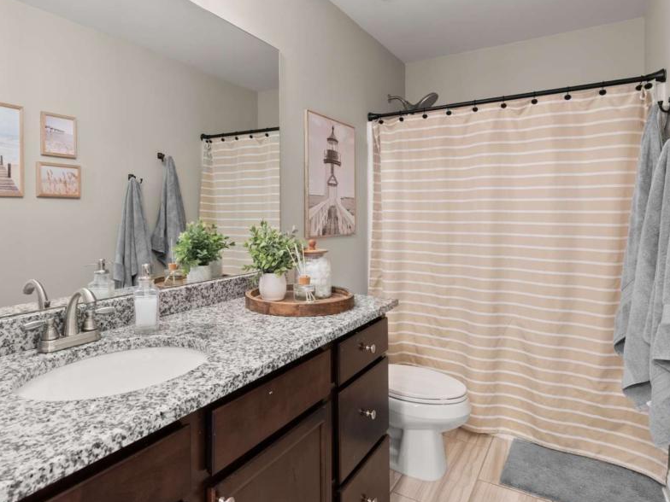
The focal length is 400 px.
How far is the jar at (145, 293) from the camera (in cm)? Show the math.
Endpoints: (146, 263), (146, 331)
True span ≈ 21.0 cm
Span in pixels = 331 − 263 = 68 px
Distance from the camera = focal length × true span ÷ span in pixels = 400 × 21.0 ÷ 68 = 123.5 cm
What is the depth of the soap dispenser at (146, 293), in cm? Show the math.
Endpoints: (146, 263), (146, 330)
True span ≈ 20.9 cm
Span in pixels = 330 − 263 = 67 px
Distance from the camera = focal length × true span ÷ span in pixels = 400 × 20.9 ÷ 67 = 124.8 cm
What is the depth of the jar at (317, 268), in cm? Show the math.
Endpoints: (312, 239), (316, 297)
True span ≈ 25.4 cm
Span in pixels = √((316 − 312)² + (297 − 239)²) = 58 px
Distance from the camera = focal length × true span ÷ span in pixels = 400 × 25.4 ÷ 58 = 175.2 cm
